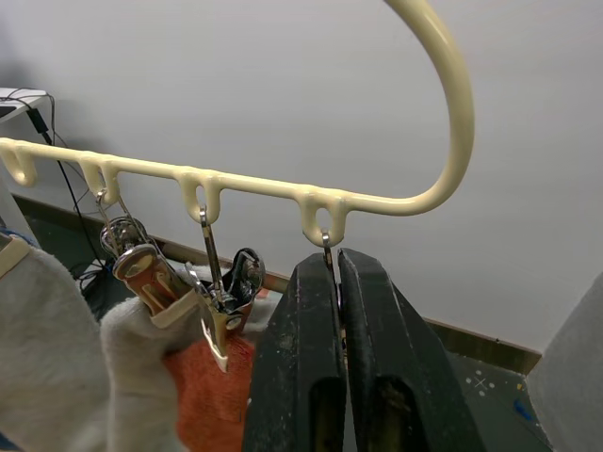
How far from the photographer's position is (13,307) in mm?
187

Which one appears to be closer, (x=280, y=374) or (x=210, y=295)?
(x=280, y=374)

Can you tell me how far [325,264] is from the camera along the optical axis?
90mm

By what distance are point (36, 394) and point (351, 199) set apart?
20.9 centimetres

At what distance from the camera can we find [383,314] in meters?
0.07

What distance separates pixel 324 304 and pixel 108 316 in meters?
0.11

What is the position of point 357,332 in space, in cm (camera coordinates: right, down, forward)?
(1.1, 2.1, 7.0)

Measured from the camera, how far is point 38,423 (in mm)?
200

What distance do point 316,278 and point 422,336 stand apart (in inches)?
0.99

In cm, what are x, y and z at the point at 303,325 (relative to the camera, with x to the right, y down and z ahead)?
(0.1, 1.9, 6.8)

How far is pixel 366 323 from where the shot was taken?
0.07m

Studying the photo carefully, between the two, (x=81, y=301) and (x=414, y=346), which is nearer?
(x=414, y=346)

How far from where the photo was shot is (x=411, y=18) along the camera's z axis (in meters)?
0.07

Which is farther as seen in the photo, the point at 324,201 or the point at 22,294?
the point at 22,294

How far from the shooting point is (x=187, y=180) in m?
0.11

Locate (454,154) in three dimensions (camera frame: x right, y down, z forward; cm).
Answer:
(3.6, -1.6, 8.5)

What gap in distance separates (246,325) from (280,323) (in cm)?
6.2

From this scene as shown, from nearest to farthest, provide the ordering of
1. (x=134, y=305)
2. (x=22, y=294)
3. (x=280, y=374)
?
(x=280, y=374) → (x=134, y=305) → (x=22, y=294)

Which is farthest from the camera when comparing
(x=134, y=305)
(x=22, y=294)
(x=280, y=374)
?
(x=22, y=294)

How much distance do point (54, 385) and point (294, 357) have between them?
0.658 feet

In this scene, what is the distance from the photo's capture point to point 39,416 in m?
0.20

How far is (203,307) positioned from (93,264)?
3.925ft

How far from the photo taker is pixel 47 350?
0.640ft
